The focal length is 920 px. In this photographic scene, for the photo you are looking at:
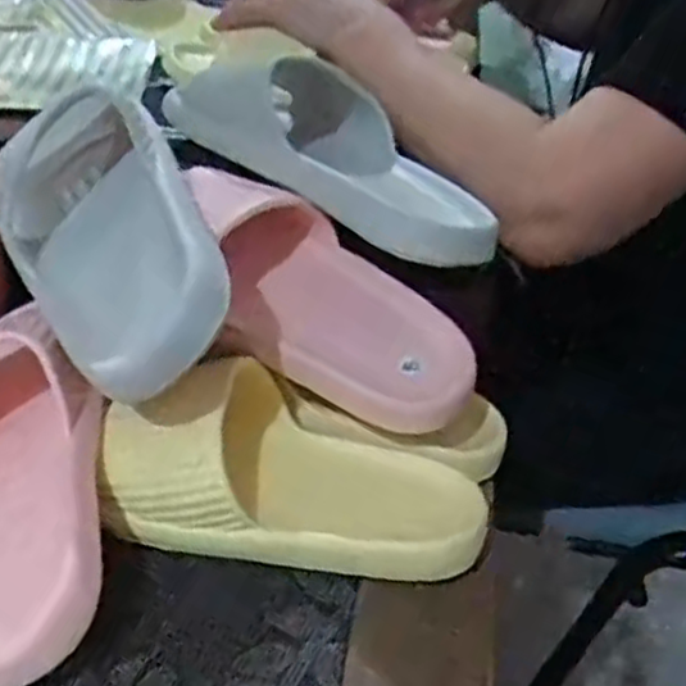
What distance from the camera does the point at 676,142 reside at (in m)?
0.583

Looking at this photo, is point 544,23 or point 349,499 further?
point 544,23

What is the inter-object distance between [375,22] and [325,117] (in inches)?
3.79

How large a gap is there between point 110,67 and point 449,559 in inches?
22.30

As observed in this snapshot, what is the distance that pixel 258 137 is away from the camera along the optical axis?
0.564 metres

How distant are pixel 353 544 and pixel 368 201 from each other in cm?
18.4

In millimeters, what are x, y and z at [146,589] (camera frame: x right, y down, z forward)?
(-96, 120, 446)

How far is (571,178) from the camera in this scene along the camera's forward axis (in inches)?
26.96

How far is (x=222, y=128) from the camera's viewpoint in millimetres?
587

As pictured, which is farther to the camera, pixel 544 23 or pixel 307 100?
pixel 544 23

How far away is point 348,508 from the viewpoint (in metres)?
0.490

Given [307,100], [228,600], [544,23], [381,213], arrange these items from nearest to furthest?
[228,600] < [381,213] < [307,100] < [544,23]

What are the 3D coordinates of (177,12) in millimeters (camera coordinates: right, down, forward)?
(-166, -331, 915)

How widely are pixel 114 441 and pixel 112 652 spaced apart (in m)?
0.114

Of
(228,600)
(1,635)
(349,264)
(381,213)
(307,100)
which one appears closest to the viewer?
(1,635)

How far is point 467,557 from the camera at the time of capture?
1.553 feet

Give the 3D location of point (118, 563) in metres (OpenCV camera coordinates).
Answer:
(-0.110, 0.108, 0.450)

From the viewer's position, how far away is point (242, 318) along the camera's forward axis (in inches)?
19.91

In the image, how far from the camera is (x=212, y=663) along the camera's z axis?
0.423 meters

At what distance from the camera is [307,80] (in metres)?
0.615

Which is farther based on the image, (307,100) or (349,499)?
(307,100)

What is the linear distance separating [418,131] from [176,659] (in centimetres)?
45.8

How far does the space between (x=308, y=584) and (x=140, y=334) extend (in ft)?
0.495
